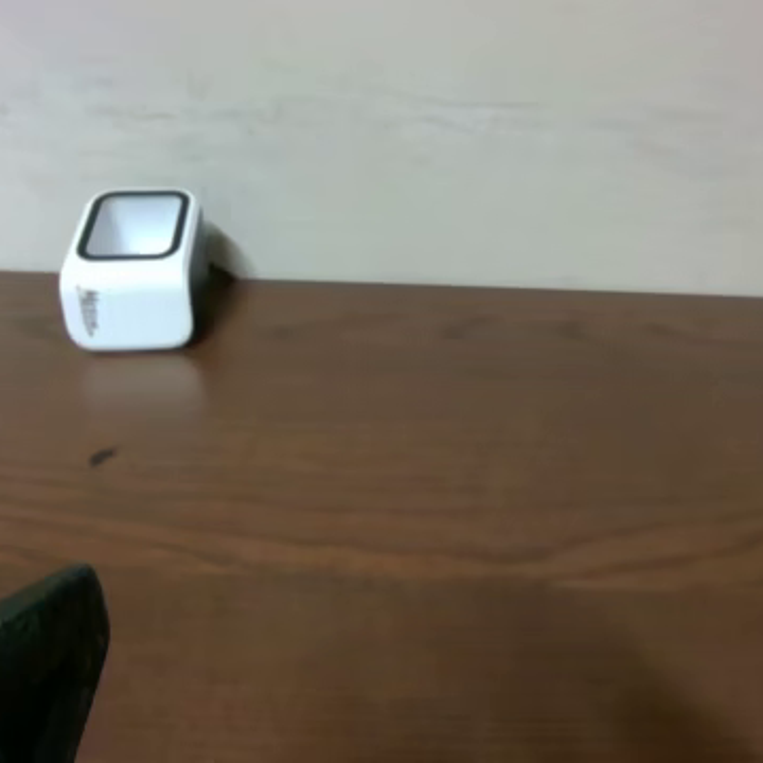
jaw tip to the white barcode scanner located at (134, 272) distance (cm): 44.6
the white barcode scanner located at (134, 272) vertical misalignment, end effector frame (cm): 5.8 down
